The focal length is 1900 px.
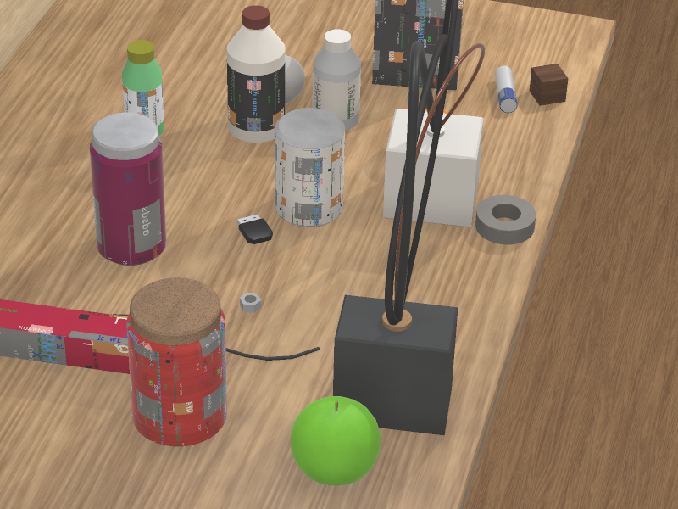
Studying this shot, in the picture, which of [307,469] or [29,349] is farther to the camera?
[29,349]

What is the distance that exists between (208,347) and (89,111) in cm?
58.6

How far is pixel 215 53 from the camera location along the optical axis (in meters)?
2.31

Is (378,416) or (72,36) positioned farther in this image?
(72,36)

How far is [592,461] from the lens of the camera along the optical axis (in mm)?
2895

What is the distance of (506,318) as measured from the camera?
76.12 inches

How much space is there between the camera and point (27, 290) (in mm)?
1952

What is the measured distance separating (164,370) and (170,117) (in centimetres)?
56.0

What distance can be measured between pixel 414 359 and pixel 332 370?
0.15 m

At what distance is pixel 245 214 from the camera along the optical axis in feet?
6.76

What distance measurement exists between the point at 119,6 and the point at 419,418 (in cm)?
84.6

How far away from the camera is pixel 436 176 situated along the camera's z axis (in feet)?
6.61

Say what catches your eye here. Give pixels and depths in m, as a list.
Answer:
- nut (250, 302): 1.944 m
- plug (254, 229): 2.027 m

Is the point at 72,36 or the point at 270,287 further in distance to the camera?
the point at 72,36

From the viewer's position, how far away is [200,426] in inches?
69.33

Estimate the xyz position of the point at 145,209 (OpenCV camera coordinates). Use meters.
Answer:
(-0.198, -0.045, 1.943)

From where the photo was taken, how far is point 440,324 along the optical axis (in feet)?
5.77

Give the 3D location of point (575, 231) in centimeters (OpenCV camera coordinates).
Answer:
(41.7, -4.1, 334.8)
